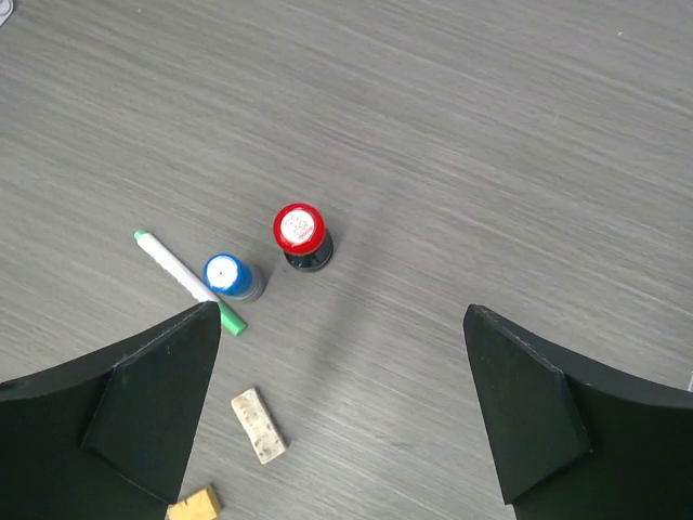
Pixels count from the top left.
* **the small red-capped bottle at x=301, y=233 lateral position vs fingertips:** left by 0.029 metres
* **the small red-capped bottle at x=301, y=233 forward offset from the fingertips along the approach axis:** 0.114 metres
